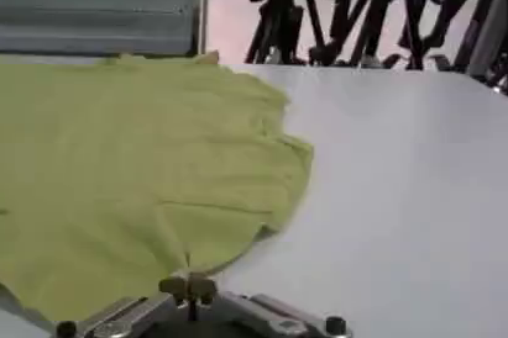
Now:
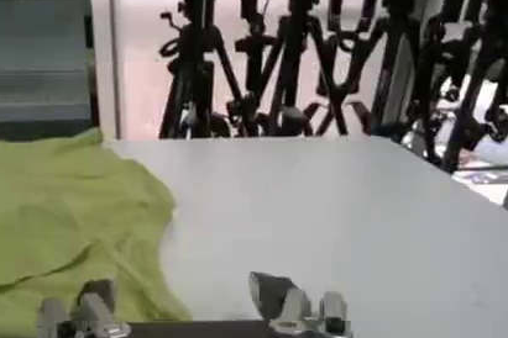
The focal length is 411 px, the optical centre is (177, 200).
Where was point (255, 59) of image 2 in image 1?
[342, 7]
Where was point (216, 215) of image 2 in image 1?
[317, 113]
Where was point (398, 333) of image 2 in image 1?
[448, 181]
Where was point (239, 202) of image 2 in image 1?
[333, 108]
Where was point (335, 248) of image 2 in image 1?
[408, 138]
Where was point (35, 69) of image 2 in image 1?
[131, 8]
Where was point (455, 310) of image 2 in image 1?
[493, 174]
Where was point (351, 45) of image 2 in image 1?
out of view
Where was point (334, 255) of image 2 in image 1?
[407, 142]
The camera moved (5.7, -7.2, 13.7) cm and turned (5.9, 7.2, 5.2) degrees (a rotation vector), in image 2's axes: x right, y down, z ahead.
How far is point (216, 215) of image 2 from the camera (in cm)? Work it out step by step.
Same point in image 1: (317, 113)
Lens distortion: small
With the camera's turn undone = (317, 113) rotated by (-5.9, -7.2, -5.2) degrees = (254, 149)
Parallax in y = 149 - 215 = -66 px
Pixels from centre = 149 - 200 = -51 px
Depth = (focal length · move down - pixels from centre · move ahead) / parallax = (411 · (-7.2) - (-51) · 13.7) / (-66) = (-2959.2 - (-698.7)) / (-66) = -2260.5 / (-66) = 34.2 cm
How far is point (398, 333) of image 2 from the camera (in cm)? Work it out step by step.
Same point in image 1: (448, 181)
Lens distortion: small
With the camera's turn undone = (448, 181) rotated by (-5.9, -7.2, -5.2) degrees = (378, 203)
Parallax in y = 203 - 333 = -130 px
Pixels from centre = 203 - 200 = 3 px
Depth = (focal length · move down - pixels from centre · move ahead) / parallax = (411 · (-7.2) - 3 · 13.7) / (-130) = (-2959.2 - 41.1) / (-130) = -3000.3 / (-130) = 23.1 cm
